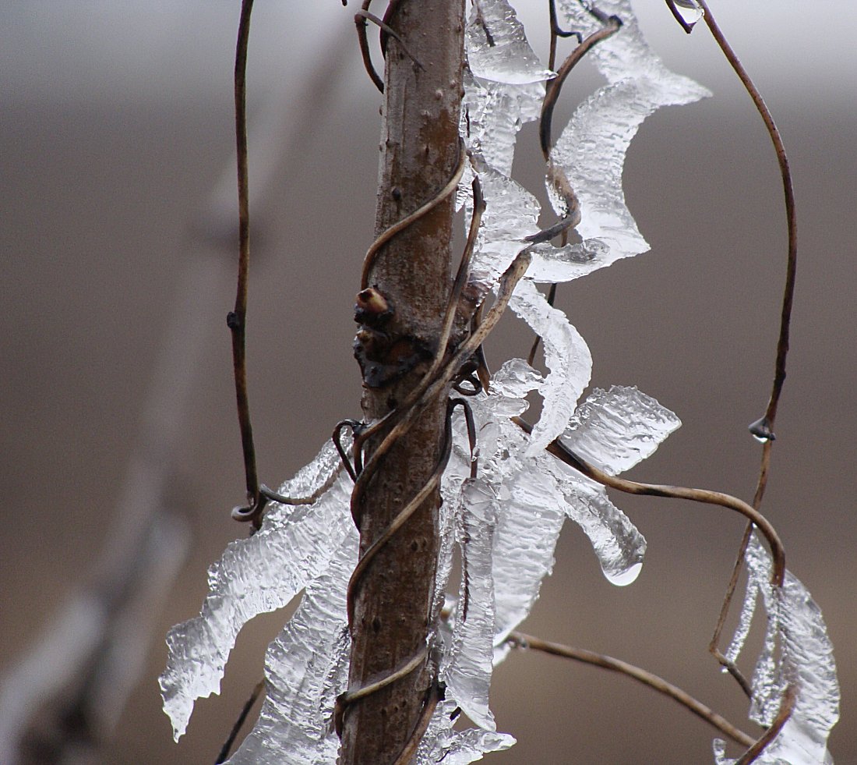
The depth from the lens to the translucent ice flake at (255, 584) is 143 mm.
